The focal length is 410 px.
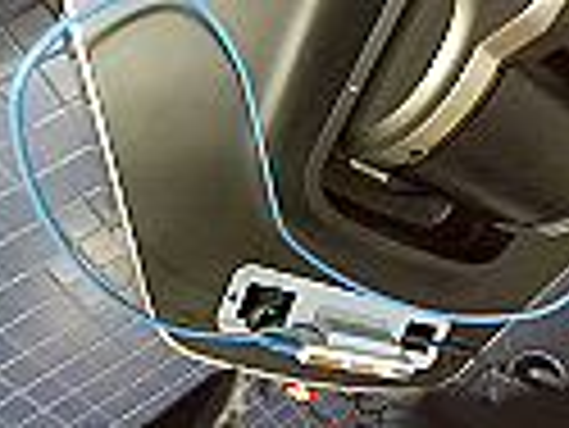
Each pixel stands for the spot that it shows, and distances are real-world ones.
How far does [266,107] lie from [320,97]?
0.117 ft

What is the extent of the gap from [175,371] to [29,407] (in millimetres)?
230

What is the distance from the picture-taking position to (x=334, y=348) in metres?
0.298

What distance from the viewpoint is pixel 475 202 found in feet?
0.884

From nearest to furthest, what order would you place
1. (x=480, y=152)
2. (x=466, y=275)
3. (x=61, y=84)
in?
(x=480, y=152), (x=466, y=275), (x=61, y=84)

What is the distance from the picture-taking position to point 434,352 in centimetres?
37.9

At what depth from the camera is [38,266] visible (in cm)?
58.3

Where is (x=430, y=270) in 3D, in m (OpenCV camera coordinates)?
(0.128, 0.050, 0.353)

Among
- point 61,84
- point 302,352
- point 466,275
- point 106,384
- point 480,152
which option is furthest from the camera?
point 106,384

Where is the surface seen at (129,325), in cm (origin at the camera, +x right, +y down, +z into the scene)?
(-25.1, 18.1, 66.3)

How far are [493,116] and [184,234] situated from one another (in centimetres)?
19.4

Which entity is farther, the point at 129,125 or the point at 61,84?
the point at 61,84

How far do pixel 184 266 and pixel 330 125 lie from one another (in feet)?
0.432

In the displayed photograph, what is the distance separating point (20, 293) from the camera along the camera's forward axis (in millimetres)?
589

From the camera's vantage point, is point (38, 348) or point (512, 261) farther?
point (38, 348)

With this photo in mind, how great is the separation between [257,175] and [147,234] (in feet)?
0.261

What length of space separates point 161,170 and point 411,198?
9.08 inches

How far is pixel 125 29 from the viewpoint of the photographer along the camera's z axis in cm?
22.5

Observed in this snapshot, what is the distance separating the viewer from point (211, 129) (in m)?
0.256

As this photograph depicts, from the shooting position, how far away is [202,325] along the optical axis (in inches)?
11.31

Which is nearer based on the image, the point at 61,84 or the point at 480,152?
the point at 480,152

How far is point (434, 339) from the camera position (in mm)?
379

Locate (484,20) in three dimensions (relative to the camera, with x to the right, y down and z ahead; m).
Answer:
(0.095, -0.091, 0.192)
